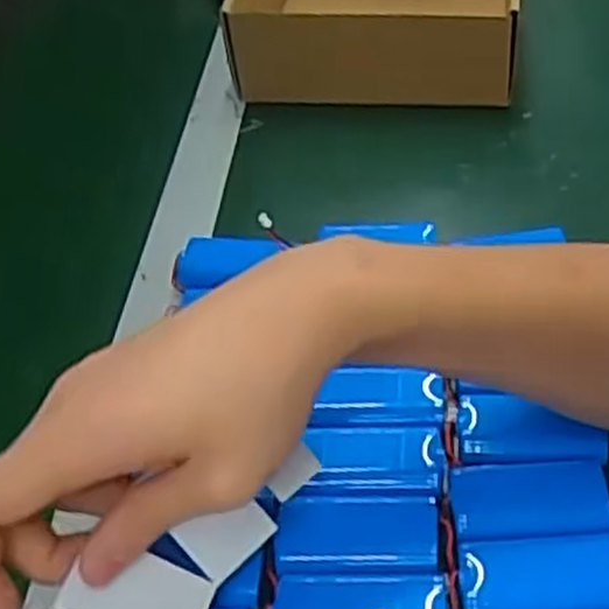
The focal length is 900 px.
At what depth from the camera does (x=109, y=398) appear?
303 mm

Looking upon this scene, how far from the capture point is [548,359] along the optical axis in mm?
336

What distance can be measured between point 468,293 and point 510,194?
24.7 centimetres

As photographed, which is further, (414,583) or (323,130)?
(323,130)

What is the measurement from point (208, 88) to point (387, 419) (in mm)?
341

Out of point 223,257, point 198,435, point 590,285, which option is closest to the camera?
point 198,435

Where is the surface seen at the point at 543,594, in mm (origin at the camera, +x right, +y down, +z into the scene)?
(92, 112, 342)

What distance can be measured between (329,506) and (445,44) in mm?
332

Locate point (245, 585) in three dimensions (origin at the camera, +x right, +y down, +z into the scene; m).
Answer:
(-0.023, 0.112, 0.366)

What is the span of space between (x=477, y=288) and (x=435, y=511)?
0.105 meters

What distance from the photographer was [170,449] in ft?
0.989

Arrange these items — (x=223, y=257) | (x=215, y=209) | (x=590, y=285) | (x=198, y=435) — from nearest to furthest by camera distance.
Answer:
(x=198, y=435)
(x=590, y=285)
(x=223, y=257)
(x=215, y=209)

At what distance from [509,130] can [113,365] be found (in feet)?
1.213

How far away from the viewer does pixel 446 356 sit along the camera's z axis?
1.099ft

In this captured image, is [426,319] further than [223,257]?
No

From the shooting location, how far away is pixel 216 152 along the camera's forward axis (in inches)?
24.03

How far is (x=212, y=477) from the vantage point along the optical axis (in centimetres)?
30.2

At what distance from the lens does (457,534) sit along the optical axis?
14.26 inches

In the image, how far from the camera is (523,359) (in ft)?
1.103

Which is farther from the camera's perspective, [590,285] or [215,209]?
[215,209]

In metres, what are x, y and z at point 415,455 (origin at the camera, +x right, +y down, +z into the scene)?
(0.050, 0.068, 0.401)

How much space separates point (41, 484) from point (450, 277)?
0.156 m

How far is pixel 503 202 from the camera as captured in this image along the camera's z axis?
21.74 inches
